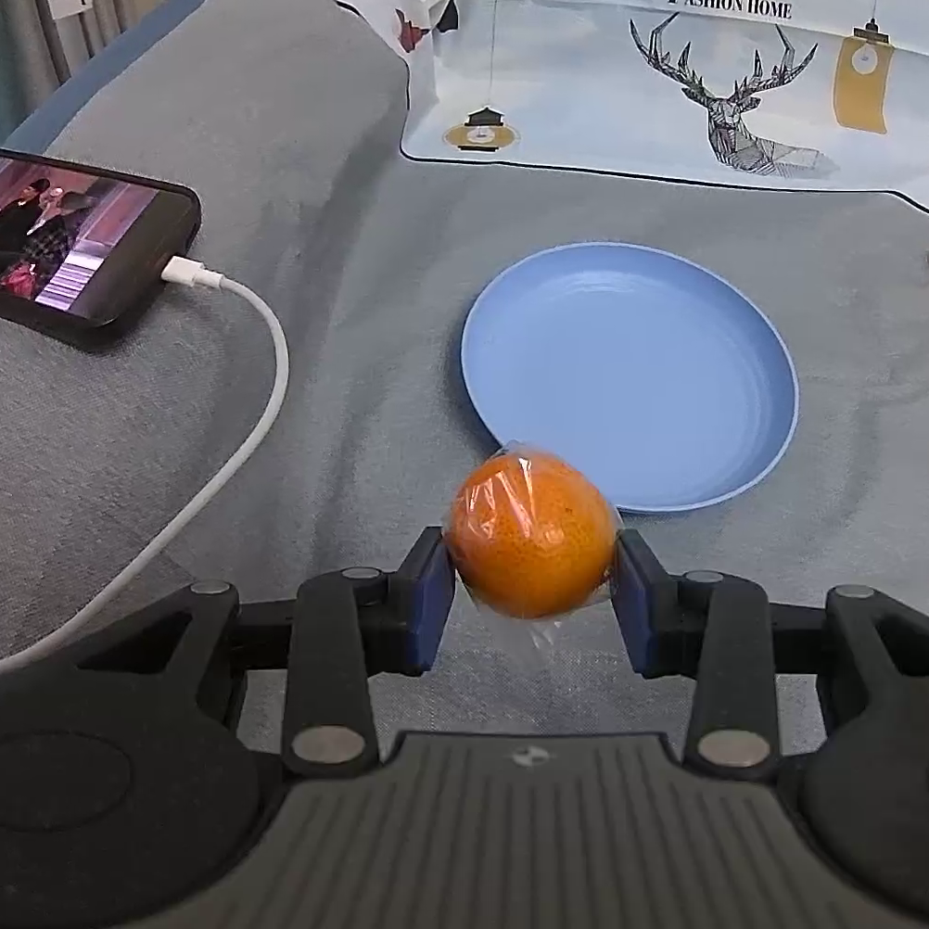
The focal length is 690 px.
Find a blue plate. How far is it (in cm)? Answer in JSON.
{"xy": [624, 359], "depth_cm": 41.8}
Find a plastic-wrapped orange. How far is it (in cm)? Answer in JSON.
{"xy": [531, 530], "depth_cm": 13.5}
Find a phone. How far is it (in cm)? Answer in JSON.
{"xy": [62, 250], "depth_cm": 20.9}
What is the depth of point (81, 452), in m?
0.192
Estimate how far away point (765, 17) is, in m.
0.590
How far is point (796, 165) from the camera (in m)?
0.586
